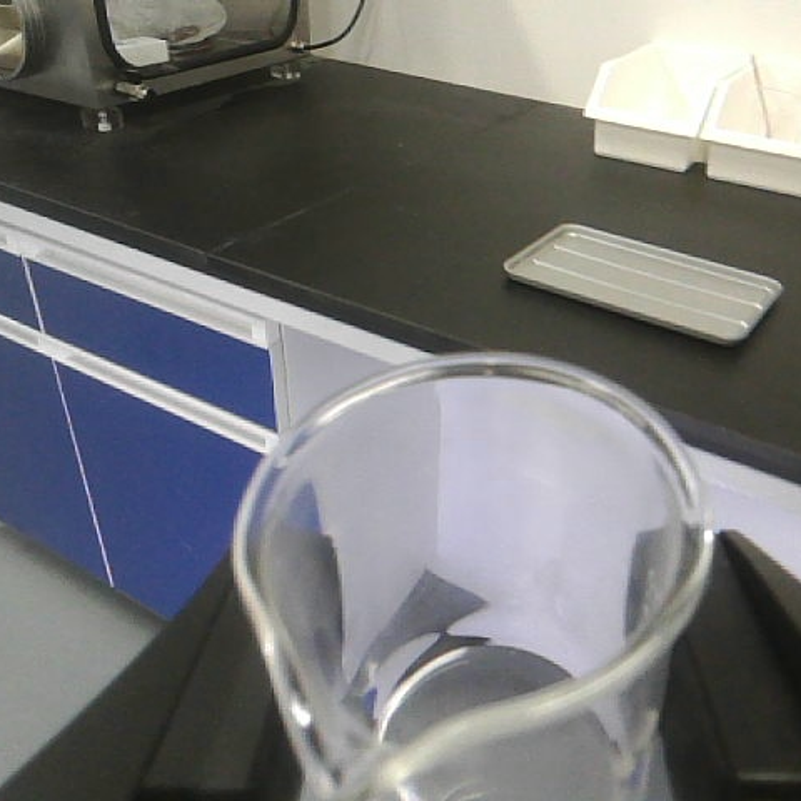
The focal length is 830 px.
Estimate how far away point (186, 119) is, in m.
1.196
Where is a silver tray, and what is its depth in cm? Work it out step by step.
Position in the image: (705, 299)
Edges: (524, 249), (762, 315)
Size in the image = √((762 - 524)² + (315 - 249)²) = 247 px
Actual size ≈ 23.9 cm
Distance = focal length × actual size / size in the image = 830 × 23.9 / 247 = 80.3 cm
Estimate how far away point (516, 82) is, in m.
1.403
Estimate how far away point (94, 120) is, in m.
1.124
